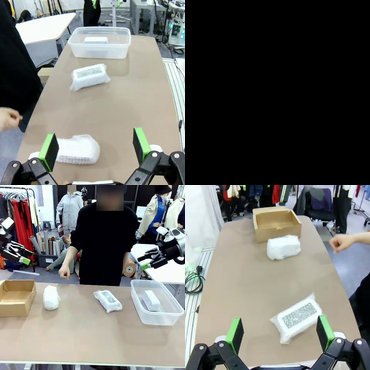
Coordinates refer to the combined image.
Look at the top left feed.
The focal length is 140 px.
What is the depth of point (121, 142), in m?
0.46
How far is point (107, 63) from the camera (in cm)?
71.8
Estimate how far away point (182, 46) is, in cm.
216.4
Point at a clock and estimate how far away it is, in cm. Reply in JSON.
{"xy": [95, 39], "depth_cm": 74.1}
